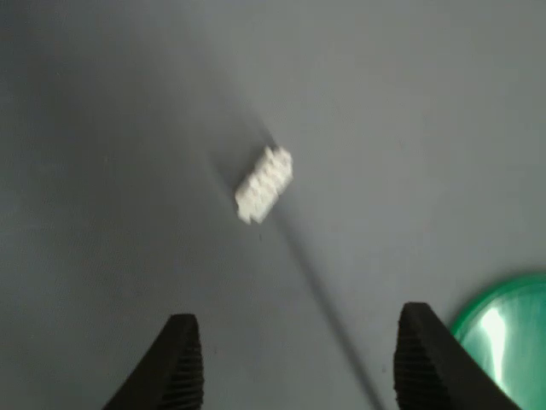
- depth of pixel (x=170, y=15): 20.6 cm
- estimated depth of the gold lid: No gold lid visible
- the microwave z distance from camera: Not in this picture
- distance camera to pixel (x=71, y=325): 22.8 cm
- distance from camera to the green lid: 24.2 cm
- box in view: No
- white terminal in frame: Yes
